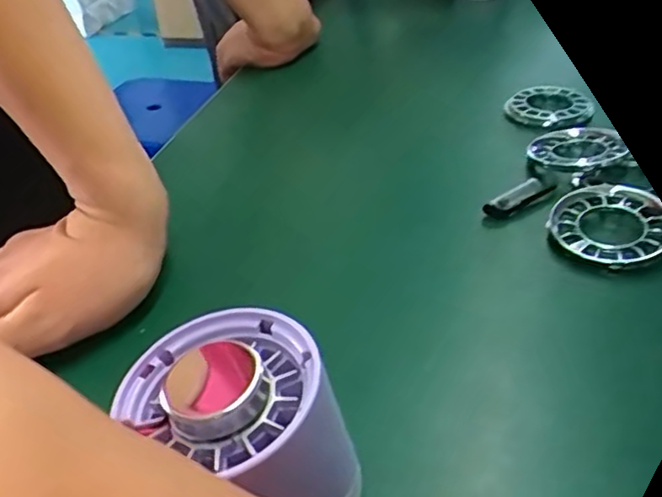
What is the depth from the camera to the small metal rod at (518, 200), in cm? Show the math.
Edges: (486, 215), (546, 182)
Physical size across the line of sight ~ 3.9 cm
Size in the image = sqrt((546 - 486)**2 + (215 - 182)**2) = 68 px
Focal length ~ 640 px
Depth = focal length * physical size / size in the image = 640 * 3.9 / 68 = 36.7 cm
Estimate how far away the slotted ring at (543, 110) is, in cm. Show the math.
Edges: (502, 107), (594, 107)
Physical size across the line of sight ~ 6.9 cm
Size in the image = 594 - 502 = 92 px
Depth = focal length * physical size / size in the image = 640 * 6.9 / 92 = 48.0 cm
